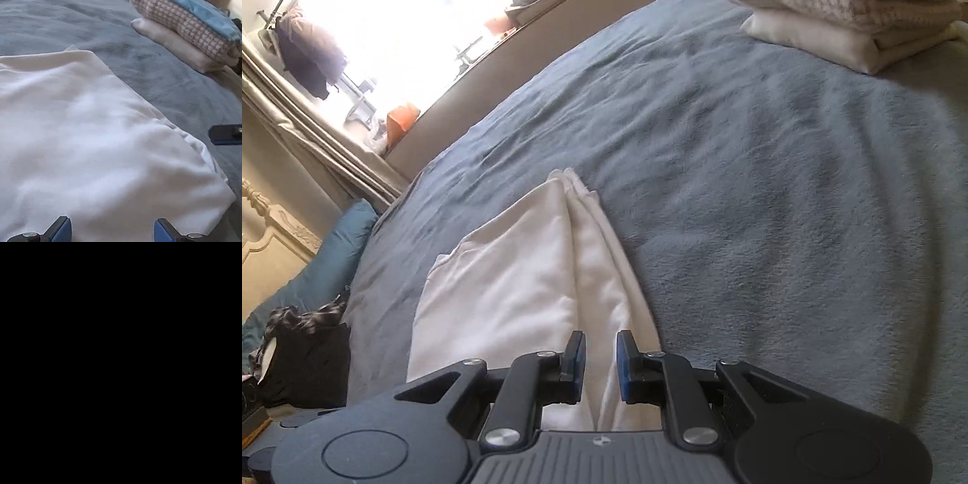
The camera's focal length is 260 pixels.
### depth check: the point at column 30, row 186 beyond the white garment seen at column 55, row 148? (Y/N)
N

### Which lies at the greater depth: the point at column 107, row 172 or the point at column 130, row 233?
The point at column 107, row 172

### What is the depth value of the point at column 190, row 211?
0.238 m

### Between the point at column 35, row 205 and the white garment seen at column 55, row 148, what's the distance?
0.061 m

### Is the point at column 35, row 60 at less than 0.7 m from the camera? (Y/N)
Y

